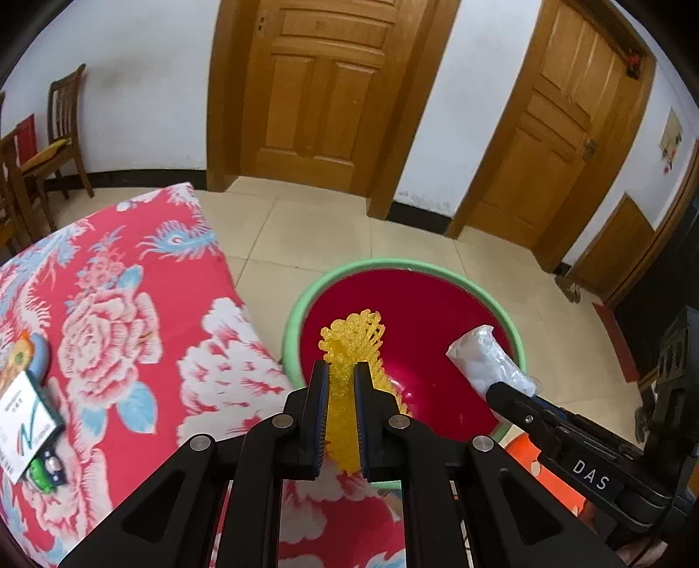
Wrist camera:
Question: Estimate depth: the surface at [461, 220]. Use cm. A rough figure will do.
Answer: 134 centimetres.

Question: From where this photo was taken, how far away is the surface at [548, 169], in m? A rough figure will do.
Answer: 1.17 metres.

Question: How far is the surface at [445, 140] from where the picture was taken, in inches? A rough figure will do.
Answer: 40 inches.

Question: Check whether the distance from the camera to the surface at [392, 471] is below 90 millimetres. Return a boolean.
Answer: True

